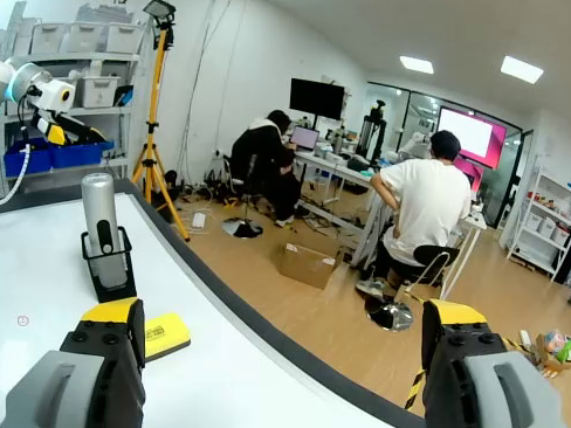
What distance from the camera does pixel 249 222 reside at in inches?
92.77

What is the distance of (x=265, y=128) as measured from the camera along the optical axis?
5.947 feet

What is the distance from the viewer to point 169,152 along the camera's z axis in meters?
2.478

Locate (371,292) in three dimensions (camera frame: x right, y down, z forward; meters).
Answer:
(0.603, 0.563, 1.609)

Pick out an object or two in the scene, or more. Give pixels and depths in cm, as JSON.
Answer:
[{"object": "probe", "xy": [98, 218], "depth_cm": 26.5}]

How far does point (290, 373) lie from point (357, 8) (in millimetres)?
3638

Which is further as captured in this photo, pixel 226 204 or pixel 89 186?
pixel 226 204

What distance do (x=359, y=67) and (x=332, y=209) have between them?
12.293 feet

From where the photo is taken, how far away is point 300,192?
7.716ft

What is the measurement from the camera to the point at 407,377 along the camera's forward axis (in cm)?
101.3

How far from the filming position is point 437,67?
3282mm

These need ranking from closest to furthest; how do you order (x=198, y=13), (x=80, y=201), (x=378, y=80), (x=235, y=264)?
(x=80, y=201), (x=235, y=264), (x=198, y=13), (x=378, y=80)

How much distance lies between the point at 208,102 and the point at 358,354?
285.1cm

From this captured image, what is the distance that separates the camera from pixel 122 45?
1219 mm

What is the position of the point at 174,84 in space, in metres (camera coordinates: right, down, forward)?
(-1.188, -1.364, 2.186)

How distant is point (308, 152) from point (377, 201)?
0.832m

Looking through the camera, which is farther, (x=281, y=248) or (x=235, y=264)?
(x=281, y=248)

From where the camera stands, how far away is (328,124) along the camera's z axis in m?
4.101
